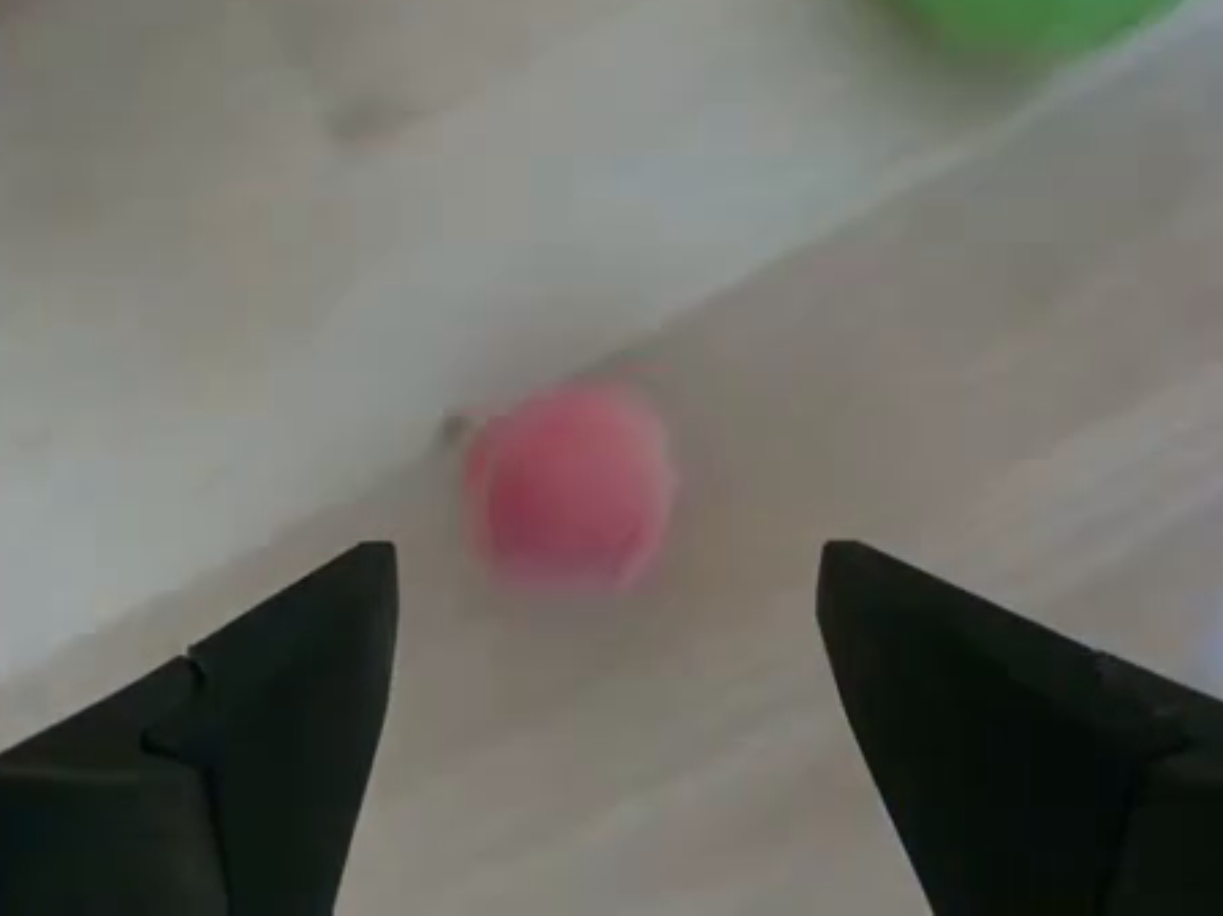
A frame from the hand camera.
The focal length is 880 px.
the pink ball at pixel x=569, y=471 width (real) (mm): 33
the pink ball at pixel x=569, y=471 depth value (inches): 5.5
